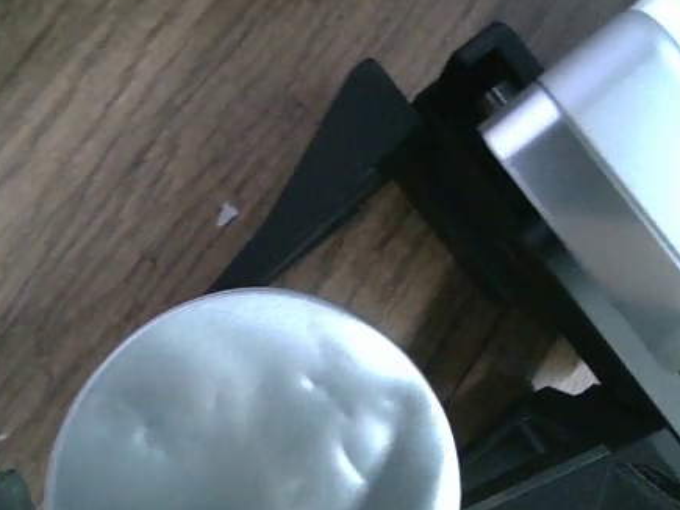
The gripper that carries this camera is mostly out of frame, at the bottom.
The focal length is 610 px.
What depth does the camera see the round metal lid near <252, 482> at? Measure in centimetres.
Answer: 12.1 centimeters
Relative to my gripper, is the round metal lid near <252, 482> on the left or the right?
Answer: Left
